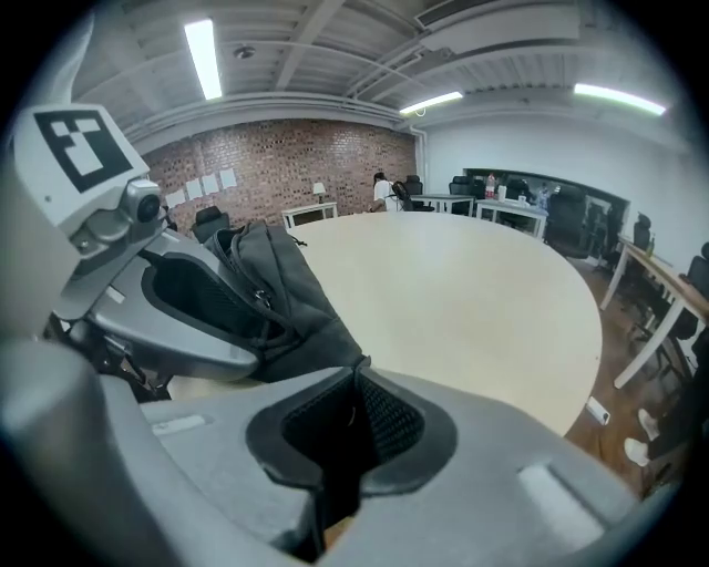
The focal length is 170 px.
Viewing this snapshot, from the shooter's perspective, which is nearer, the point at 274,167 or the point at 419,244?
the point at 419,244

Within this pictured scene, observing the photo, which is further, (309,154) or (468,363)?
(309,154)

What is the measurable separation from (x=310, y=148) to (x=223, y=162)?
148.6 cm

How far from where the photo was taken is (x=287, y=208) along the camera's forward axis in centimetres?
268.3

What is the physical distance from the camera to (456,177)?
3.039m

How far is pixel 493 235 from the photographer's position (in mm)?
384

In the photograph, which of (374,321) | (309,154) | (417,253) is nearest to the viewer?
(374,321)

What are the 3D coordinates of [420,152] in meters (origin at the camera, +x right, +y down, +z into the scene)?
(1.641, -3.420, 3.516)

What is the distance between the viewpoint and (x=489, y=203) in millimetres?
1426

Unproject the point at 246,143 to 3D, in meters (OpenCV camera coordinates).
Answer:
(-1.733, -2.206, 1.862)

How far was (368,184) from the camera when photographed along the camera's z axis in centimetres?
336.4

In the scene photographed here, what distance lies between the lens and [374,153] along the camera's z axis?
3.130 metres

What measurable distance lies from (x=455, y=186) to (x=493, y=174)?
0.899m

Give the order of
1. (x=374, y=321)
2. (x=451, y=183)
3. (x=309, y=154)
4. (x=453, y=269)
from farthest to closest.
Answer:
1. (x=451, y=183)
2. (x=309, y=154)
3. (x=453, y=269)
4. (x=374, y=321)

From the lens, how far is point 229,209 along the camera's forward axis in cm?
214.6

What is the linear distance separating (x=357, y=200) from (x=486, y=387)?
378.9 centimetres

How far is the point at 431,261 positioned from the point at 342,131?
3.752m

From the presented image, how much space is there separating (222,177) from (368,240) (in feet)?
9.725

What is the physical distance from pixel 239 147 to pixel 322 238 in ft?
9.591

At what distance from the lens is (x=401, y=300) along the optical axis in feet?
0.663

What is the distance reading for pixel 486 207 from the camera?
146.7 centimetres

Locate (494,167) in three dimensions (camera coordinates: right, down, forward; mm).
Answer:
(2906, -2459, 2493)
